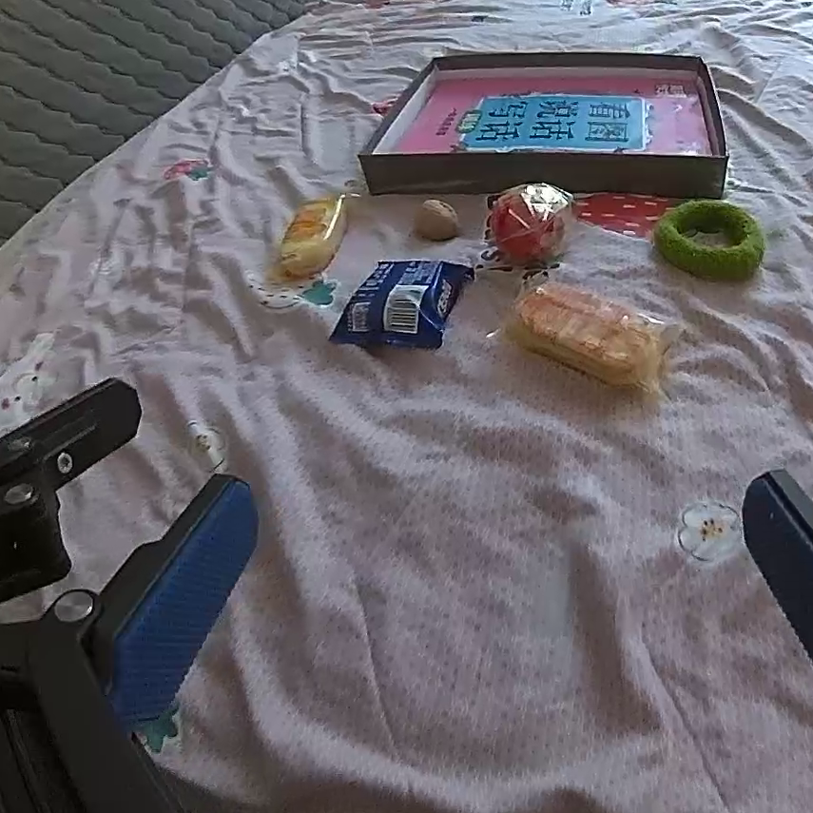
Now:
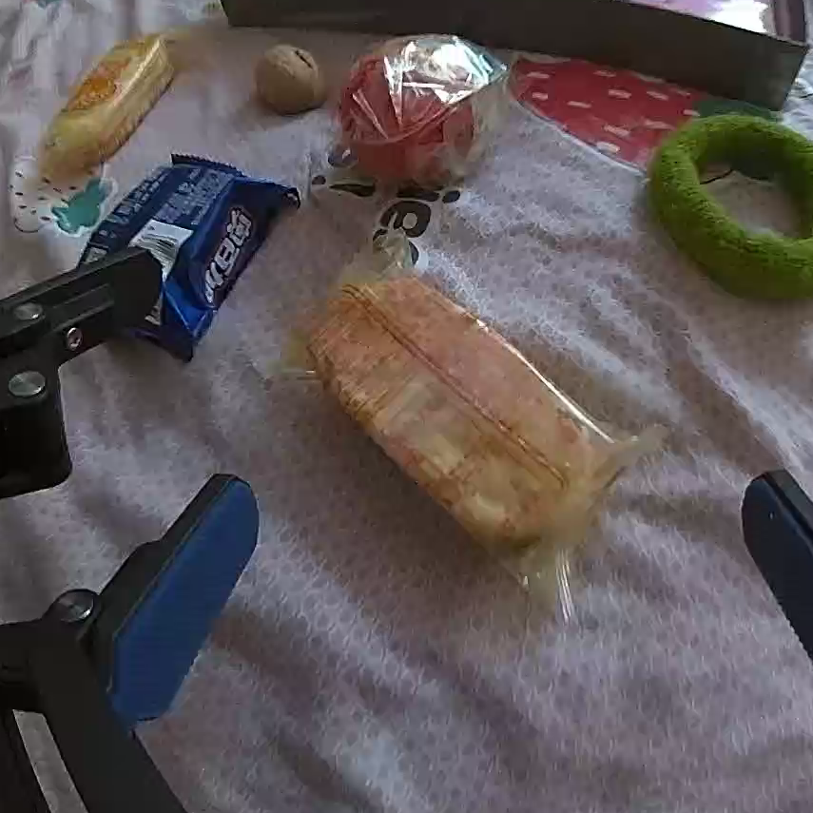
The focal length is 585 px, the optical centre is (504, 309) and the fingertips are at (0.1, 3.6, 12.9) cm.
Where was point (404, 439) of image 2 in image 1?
[574, 338]
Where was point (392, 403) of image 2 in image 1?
[564, 327]
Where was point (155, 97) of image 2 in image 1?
[342, 235]
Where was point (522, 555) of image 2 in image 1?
[635, 375]
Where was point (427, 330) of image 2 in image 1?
[572, 300]
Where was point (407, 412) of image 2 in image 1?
[572, 329]
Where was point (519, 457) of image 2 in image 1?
[626, 333]
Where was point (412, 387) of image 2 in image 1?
[571, 320]
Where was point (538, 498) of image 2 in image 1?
[638, 346]
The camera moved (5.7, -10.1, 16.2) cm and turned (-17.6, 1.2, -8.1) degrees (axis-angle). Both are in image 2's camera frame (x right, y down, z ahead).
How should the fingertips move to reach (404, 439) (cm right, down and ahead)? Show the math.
Same point in image 1: (574, 338)
Lens distortion: small
Without the rotation = (574, 338) rotated by (17.6, -1.2, 8.1) degrees = (572, 165)
Parallax in y = 165 - 439 = -274 px
Pixels from centre = 165 - 309 = -144 px
Depth = (focal length * move down - pixels from centre * move ahead) / parallax = (585 * (-10.1) - (-144) * 16.2) / (-274) = (-5908.5 - (-2332.8)) / (-274) = -3575.7 / (-274) = 13.0 cm
Right of the camera = (x - centre x) * depth / focal length = (404 - 504) * 13.0 / 585 = -2.2 cm
Down from the camera = (y - centre y) * depth / focal length = (439 - 309) * 13.0 / 585 = 2.9 cm
From the fingertips = (right, down, depth) - fingertips = (-2.2, 2.9, 13.0) - (0.1, 3.6, 12.9) = (-2.3, -0.7, 0.1) cm
Would closing now pinch that exact spot? maybe
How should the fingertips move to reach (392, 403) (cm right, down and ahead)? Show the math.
Same point in image 1: (564, 327)
Lens distortion: small
Without the rotation = (564, 327) rotated by (17.6, -1.2, 8.1) degrees = (563, 152)
Parallax in y = 152 - 403 = -251 px
Pixels from centre = 152 - 309 = -157 px
Depth = (focal length * move down - pixels from centre * move ahead) / parallax = (585 * (-10.1) - (-157) * 16.2) / (-251) = (-5908.5 - (-2543.4)) / (-251) = -3365.1 / (-251) = 13.4 cm
Right of the camera = (x - centre x) * depth / focal length = (392 - 504) * 13.4 / 585 = -2.6 cm
Down from the camera = (y - centre y) * depth / focal length = (403 - 309) * 13.4 / 585 = 2.2 cm
From the fingertips = (right, down, depth) - fingertips = (-2.6, 2.2, 13.4) - (0.1, 3.6, 12.9) = (-2.7, -1.4, 0.5) cm
Would closing now pinch that exact spot? maybe
